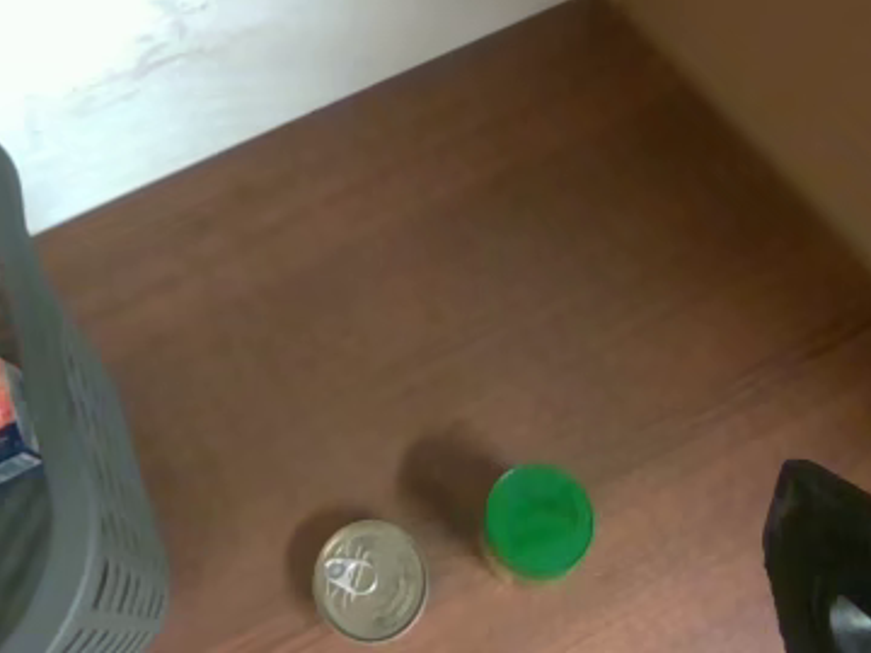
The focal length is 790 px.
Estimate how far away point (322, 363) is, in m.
0.63
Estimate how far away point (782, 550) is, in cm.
8.8
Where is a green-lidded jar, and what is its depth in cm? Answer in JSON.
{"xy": [535, 504], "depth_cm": 48.2}
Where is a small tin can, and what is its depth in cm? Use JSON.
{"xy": [368, 569], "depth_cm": 51.9}
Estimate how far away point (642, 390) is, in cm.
59.6
